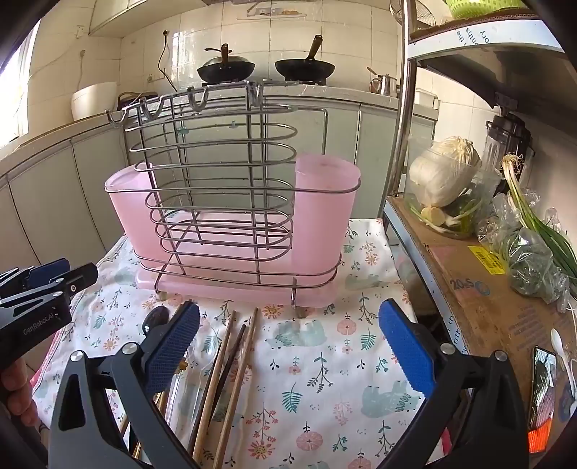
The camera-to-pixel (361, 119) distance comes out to 818 millimetres.
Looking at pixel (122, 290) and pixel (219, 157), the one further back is pixel (219, 157).
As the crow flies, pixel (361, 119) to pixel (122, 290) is 981 millimetres.
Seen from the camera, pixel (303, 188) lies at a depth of 171 millimetres.
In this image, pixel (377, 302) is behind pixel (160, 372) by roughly 199 millimetres.
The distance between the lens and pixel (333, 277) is 247 millimetres.
